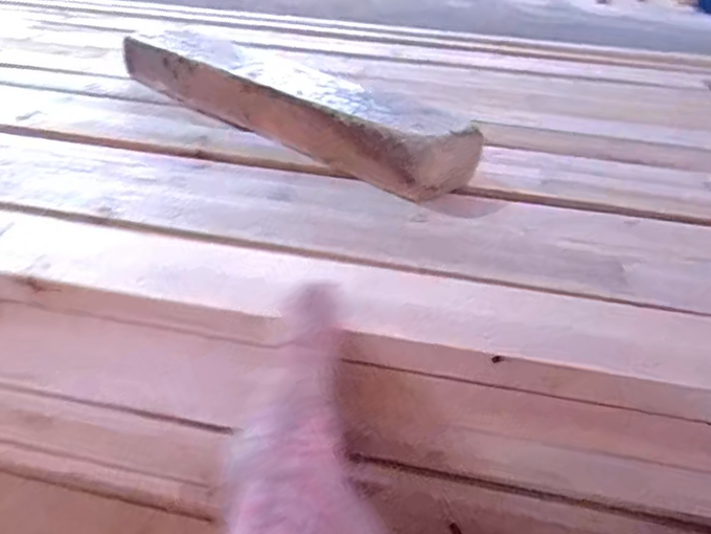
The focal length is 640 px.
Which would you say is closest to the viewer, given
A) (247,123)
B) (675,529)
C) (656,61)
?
(675,529)

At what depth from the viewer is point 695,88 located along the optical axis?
2.718 ft

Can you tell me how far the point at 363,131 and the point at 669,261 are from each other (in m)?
0.227

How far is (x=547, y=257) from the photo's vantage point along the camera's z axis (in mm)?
421

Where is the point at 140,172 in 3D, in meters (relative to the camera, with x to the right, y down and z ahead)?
(-0.165, -0.073, 0.482)

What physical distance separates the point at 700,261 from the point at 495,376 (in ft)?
0.651

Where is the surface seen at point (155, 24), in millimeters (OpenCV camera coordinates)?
(-293, -355, 922)

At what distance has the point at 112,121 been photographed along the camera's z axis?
582 millimetres

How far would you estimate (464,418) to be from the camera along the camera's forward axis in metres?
0.328

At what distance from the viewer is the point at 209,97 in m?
0.606

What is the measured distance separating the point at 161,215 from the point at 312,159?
0.490 ft

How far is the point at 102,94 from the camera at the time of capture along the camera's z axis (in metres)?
0.661

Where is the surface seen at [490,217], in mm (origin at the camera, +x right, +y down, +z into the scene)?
(97, -36, 466)

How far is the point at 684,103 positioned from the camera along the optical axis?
2.524 feet

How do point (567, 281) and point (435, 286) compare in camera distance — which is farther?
point (567, 281)

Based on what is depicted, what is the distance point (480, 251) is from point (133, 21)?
73.0 cm

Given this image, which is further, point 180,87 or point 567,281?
point 180,87

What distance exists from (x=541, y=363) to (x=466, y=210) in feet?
0.654

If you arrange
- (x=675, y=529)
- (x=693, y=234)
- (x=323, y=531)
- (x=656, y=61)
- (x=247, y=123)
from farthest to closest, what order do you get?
1. (x=656, y=61)
2. (x=247, y=123)
3. (x=693, y=234)
4. (x=675, y=529)
5. (x=323, y=531)

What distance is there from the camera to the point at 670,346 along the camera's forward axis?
1.018 feet

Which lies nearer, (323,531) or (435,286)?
(323,531)

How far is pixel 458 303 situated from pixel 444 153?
16.6 centimetres

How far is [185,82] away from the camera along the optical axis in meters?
0.624
